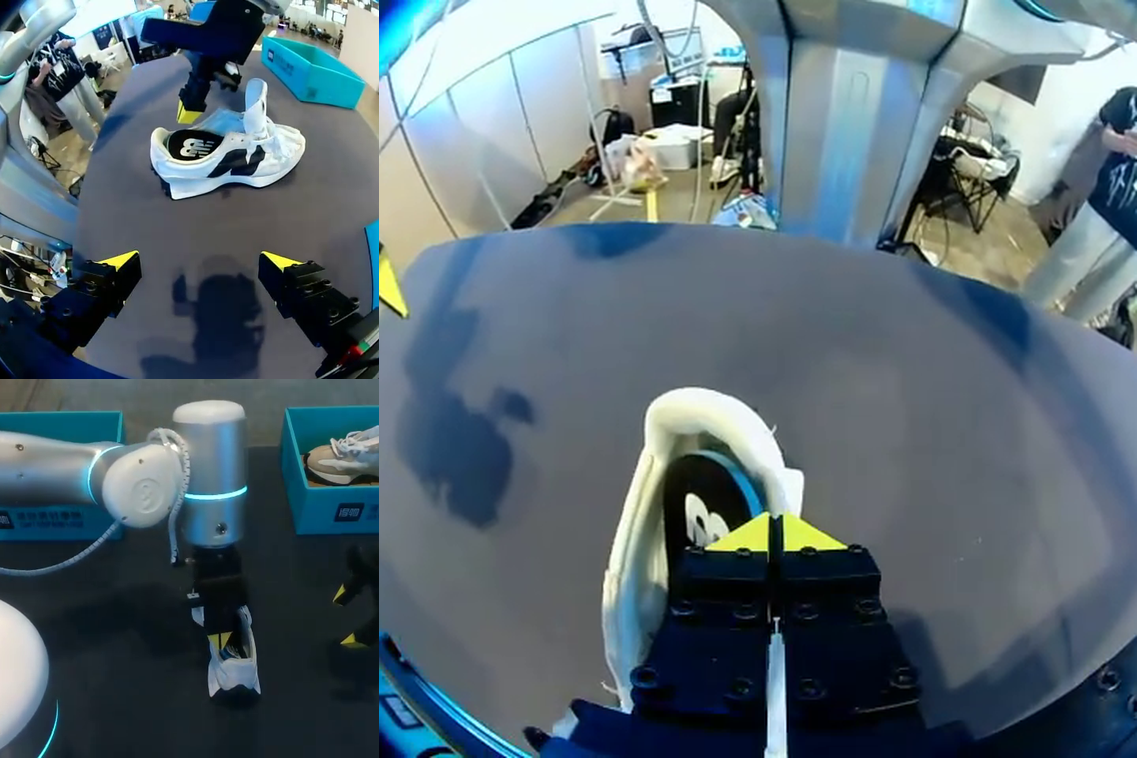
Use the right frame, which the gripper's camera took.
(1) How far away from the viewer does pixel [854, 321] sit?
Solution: 0.281 m.
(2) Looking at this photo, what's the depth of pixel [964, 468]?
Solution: About 0.216 m from the camera.
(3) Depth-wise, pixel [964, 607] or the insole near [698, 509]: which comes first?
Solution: The insole near [698, 509] is the nearer one.
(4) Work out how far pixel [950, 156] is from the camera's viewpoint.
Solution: I'd say 1.277 m.
